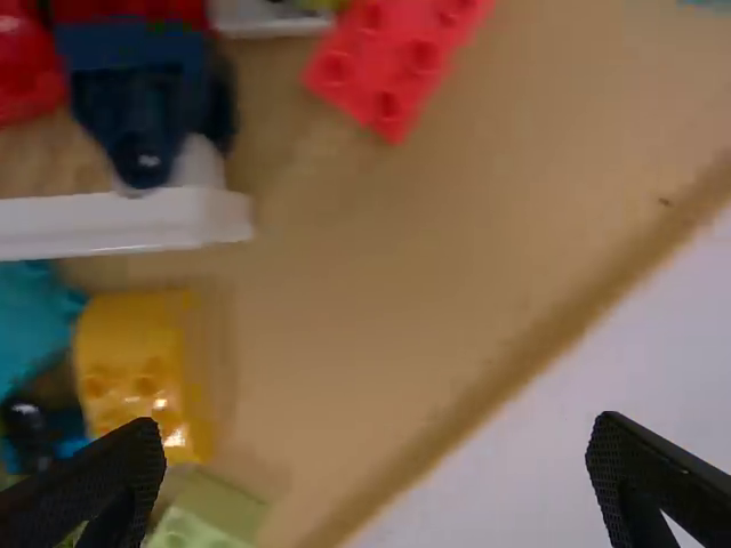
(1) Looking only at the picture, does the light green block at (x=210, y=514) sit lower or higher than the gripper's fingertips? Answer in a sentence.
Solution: The light green block at (x=210, y=514) is lower in the picture.
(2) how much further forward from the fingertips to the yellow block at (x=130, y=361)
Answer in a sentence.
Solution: Along where the gripper points, the separation between its tips and the yellow block at (x=130, y=361) is 4.2 cm.
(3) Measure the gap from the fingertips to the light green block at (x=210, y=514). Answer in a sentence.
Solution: Measured from the fingertips, the light green block at (x=210, y=514) is 10.1 cm away.
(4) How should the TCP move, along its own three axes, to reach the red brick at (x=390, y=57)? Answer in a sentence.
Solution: Along the gripper's own axes, the red brick at (x=390, y=57) is offset from the fingertips by 0.4 cm right, 7.3 cm up and 6.5 cm forward.
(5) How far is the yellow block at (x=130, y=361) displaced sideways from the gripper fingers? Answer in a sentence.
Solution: The left/right displacement of the yellow block at (x=130, y=361) relative to the tool tip is 7.6 cm left.
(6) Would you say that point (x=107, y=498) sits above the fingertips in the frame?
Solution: No.
